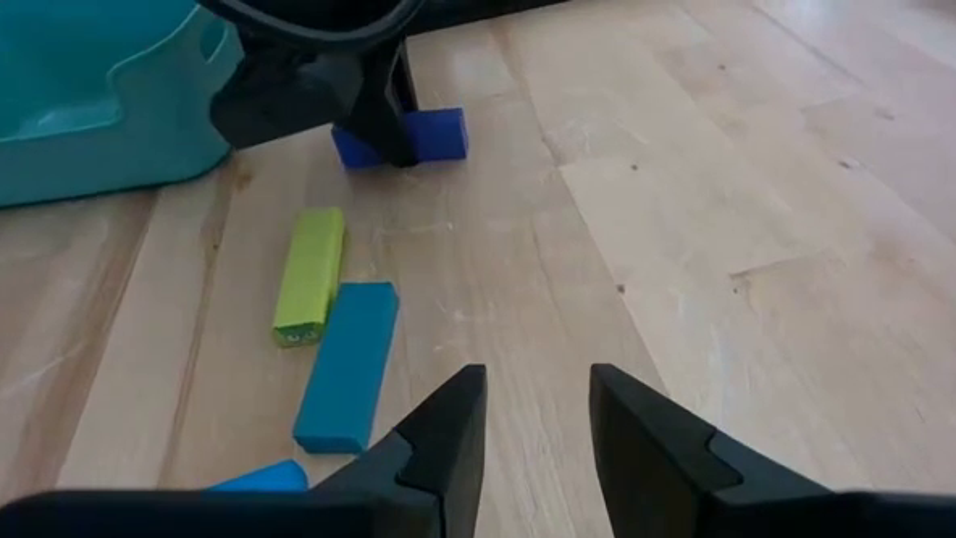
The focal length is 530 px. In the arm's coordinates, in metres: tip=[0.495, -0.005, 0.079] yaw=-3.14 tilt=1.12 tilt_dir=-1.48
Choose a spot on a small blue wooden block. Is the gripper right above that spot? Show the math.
Small blue wooden block: at (339, 404)
Spot straight below the gripper: (566, 524)
Gap right in the picture ≈ -0.077 m
Gap up in the picture ≈ 0.041 m
Picture right, in the arm's axes = (cos(yaw), sin(yaw)) = (cos(-3.14), sin(-3.14)) = (-1.000, -0.002)
Picture up, in the arm's axes = (-sin(yaw), cos(yaw)) = (0.002, -1.000)
Move = gap right · picture right + gap up · picture up = -0.077 · (-1.000, -0.002) + 0.041 · (0.002, -1.000) = (0.077, -0.041) m
Target = tip + move = (0.495, -0.005) + (0.077, -0.041) = (0.572, -0.046) m
Length of the move = √(0.077² + (-0.041)²) = 0.087 m
Lined up (within 0.02 m)? 0.087 ≥ 0.02, so no
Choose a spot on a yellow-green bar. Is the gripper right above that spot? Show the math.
Yellow-green bar: at (317, 239)
Spot straight below the gripper: (566, 524)
Gap right in the picture ≈ -0.106 m
Gap up in the picture ≈ 0.132 m
Picture right, in the arm's axes = (cos(yaw), sin(yaw)) = (cos(-3.14), sin(-3.14)) = (-1.000, -0.002)
Picture up, in the arm's axes = (-sin(yaw), cos(yaw)) = (0.002, -1.000)
Move = gap right · picture right + gap up · picture up = -0.106 · (-1.000, -0.002) + 0.132 · (0.002, -1.000) = (0.106, -0.132) m
Target = tip + move = (0.495, -0.005) + (0.106, -0.132) = (0.601, -0.137) m
Length of the move = √(0.106² + (-0.132)²) = 0.169 m
Lined up (within 0.02 m)? 0.169 ≥ 0.02, so no
